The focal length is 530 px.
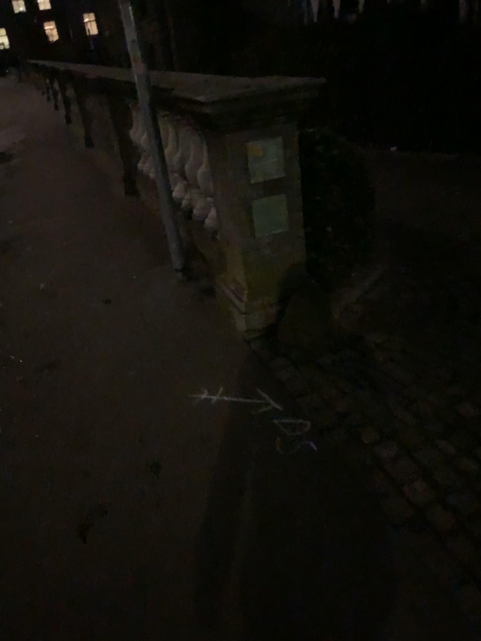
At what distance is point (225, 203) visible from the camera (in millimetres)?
2467

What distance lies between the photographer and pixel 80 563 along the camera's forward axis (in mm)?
1557

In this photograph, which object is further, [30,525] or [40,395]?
[40,395]

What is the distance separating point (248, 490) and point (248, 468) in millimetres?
101

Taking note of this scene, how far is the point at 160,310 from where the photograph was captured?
290 cm

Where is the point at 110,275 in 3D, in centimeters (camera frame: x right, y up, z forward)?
(-84, 25, 344)

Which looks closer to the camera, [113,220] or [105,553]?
[105,553]

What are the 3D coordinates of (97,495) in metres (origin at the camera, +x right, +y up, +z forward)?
(-0.47, -0.61, 1.78)

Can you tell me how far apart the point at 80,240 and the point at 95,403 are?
2.23m

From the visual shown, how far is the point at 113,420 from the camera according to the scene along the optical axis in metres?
2.12

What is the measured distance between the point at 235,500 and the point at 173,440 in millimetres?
392

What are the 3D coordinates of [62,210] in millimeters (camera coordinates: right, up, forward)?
(-1659, 969, 4988)

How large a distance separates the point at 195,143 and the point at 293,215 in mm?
1352

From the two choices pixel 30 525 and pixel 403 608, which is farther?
pixel 30 525

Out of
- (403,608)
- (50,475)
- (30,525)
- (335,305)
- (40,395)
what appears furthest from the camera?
(335,305)

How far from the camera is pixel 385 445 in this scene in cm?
183

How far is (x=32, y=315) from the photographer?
310 centimetres

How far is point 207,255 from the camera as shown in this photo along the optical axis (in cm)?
319

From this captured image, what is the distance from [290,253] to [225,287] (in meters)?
0.56

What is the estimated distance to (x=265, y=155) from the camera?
90.2 inches

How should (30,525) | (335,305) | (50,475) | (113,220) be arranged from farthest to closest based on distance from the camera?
1. (113,220)
2. (335,305)
3. (50,475)
4. (30,525)

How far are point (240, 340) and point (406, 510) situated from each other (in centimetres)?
114

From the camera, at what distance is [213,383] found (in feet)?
7.34
